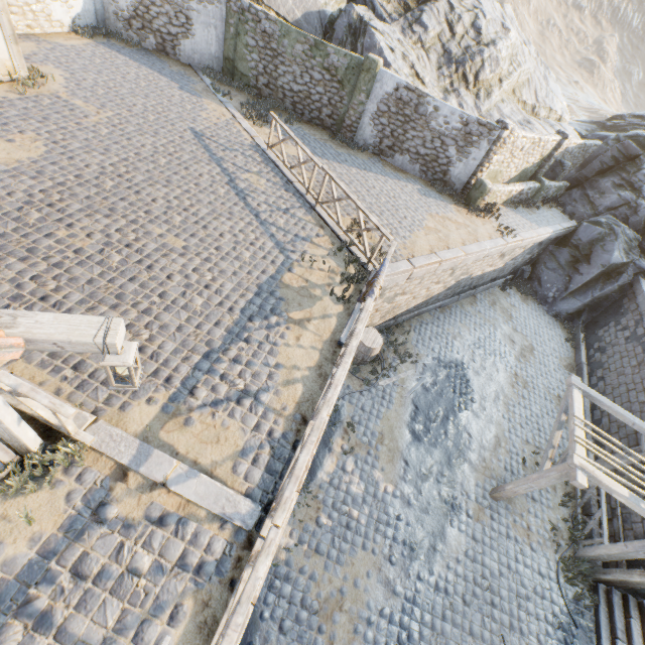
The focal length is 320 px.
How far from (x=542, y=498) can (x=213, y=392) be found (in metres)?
10.9

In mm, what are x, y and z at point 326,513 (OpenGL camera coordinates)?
(88, -4770, -8055)

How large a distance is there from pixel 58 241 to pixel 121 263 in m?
1.30

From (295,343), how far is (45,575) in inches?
190

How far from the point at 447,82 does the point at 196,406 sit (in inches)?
819

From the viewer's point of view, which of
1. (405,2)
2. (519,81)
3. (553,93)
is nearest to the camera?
(405,2)

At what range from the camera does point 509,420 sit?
1183 centimetres

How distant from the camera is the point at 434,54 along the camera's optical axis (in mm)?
17594

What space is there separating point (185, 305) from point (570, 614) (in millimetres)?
12184

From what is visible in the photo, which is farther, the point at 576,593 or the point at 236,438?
the point at 576,593

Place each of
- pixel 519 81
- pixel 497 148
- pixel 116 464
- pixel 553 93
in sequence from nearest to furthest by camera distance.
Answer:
1. pixel 116 464
2. pixel 497 148
3. pixel 519 81
4. pixel 553 93

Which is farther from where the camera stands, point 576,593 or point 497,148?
point 497,148

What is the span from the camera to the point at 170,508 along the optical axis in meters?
4.48

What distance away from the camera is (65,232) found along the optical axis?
272 inches

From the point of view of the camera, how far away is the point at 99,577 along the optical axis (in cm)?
386

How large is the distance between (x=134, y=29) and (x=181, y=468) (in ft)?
63.1

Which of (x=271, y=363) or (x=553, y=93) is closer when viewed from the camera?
(x=271, y=363)

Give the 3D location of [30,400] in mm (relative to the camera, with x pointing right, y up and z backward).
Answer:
(-3880, -1039, -4289)

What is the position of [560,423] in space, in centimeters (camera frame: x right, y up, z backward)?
(668, -284, -904)

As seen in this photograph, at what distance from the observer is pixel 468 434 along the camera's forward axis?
428 inches

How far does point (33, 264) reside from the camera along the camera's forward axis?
244 inches

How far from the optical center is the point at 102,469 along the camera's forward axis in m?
4.53

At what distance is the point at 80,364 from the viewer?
17.4 ft
